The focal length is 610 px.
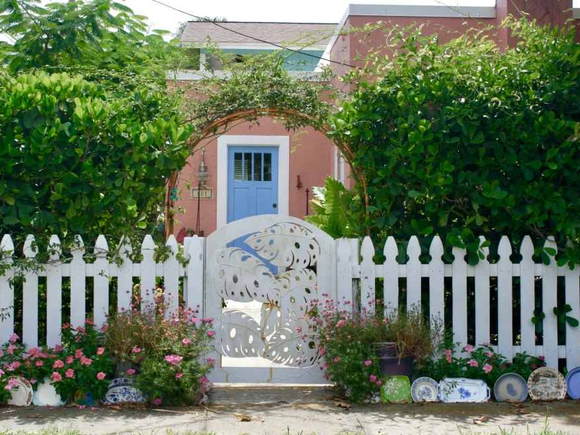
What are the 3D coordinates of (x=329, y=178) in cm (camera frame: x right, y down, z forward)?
(52, -50, 800)

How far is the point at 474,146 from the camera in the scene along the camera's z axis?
4889mm

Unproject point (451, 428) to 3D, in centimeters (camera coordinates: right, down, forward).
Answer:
(103, 135, 396)

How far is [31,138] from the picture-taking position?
15.0 ft

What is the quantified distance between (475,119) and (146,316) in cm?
294

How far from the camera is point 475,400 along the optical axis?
4.59 m

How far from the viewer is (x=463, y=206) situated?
507 centimetres

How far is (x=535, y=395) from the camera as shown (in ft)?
15.3

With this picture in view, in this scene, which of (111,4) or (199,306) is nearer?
(199,306)

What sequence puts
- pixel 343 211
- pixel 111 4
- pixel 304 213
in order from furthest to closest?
pixel 304 213 > pixel 111 4 > pixel 343 211

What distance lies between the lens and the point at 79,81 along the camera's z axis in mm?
4890

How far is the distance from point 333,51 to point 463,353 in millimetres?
6023

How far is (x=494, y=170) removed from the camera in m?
4.95

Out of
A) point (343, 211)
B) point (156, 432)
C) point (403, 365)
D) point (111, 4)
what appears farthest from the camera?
point (111, 4)

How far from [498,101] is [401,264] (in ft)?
4.85

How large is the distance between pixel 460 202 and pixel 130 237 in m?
2.69

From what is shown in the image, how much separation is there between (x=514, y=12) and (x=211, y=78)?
529cm

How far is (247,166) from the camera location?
441 inches

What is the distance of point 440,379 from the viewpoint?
4.73m

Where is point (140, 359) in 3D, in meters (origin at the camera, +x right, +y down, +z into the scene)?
(-1.07, 1.02, 4.38)

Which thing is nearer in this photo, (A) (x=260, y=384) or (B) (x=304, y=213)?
(A) (x=260, y=384)

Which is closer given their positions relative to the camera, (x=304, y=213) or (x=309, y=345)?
(x=309, y=345)

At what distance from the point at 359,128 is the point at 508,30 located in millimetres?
4737
